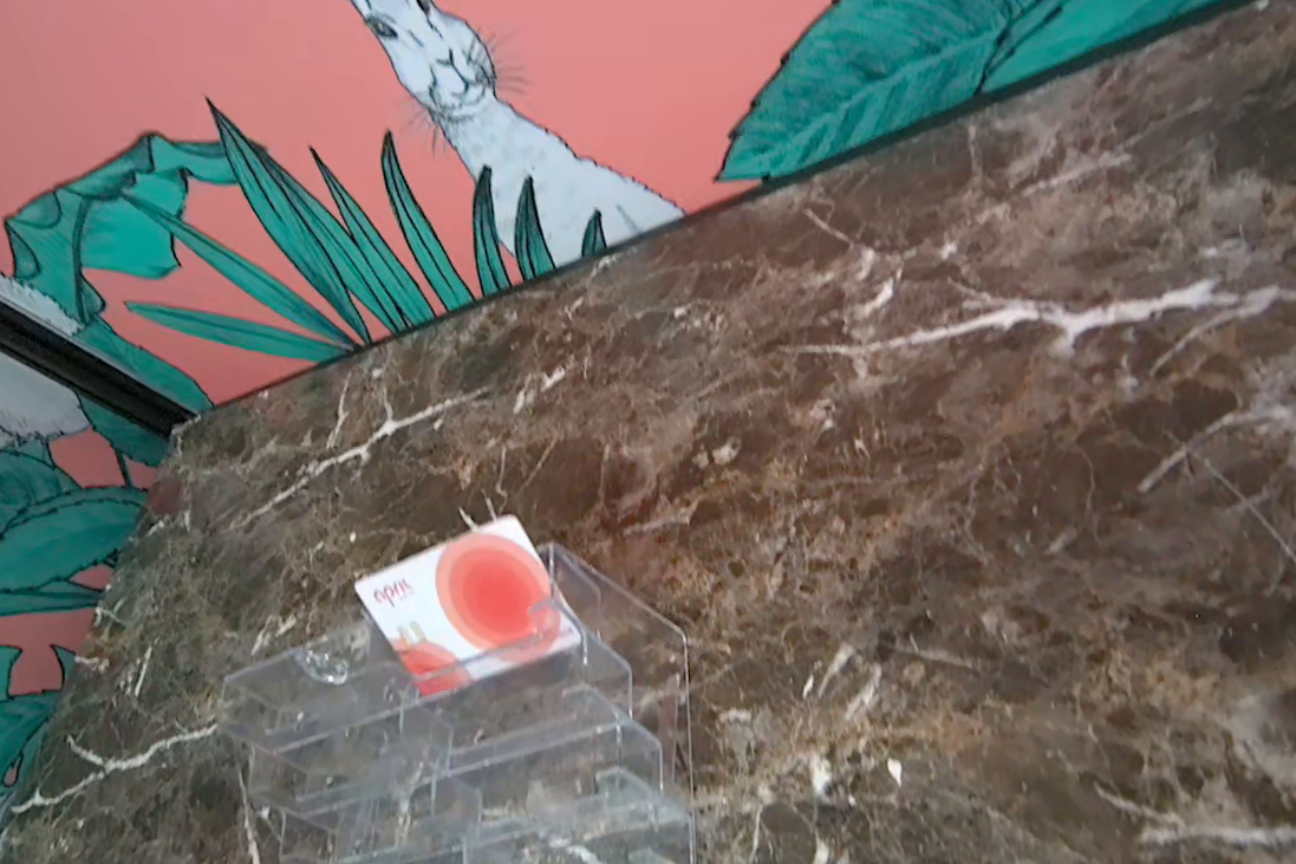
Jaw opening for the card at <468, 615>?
2.1 in
